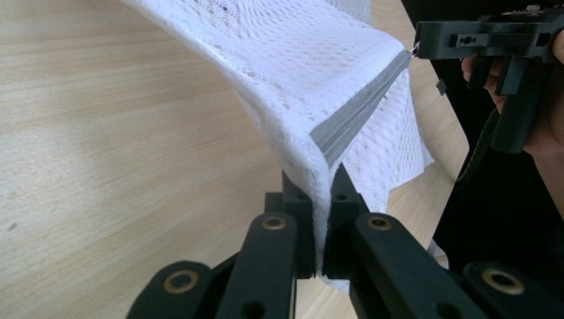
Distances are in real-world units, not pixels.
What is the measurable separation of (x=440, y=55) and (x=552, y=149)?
0.480 ft

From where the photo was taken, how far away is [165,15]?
4.85 inches

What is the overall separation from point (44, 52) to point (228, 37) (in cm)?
8.5

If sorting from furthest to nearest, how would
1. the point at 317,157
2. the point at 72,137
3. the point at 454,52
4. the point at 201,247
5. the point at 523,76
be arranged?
the point at 523,76
the point at 454,52
the point at 201,247
the point at 72,137
the point at 317,157

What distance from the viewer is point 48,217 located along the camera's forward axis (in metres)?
0.097

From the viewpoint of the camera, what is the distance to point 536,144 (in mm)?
244

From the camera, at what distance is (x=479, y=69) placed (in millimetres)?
221

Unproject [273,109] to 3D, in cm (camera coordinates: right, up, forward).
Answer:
(-0.3, 1.7, 9.6)

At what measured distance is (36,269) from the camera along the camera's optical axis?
9.2 centimetres

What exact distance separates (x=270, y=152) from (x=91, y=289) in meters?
0.109

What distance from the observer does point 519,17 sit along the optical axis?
0.203 metres

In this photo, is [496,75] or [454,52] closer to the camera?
[454,52]

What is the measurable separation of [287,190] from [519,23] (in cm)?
20.2

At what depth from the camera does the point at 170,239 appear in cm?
12.2

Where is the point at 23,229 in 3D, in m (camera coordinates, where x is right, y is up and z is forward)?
(-0.083, -0.022, 0.092)

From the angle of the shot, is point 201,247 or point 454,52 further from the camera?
point 454,52

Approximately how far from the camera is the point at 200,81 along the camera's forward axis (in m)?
0.156

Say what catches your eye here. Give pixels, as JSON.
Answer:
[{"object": "grey zipper tape", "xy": [359, 120]}, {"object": "mesh laundry bag", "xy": [313, 73]}]
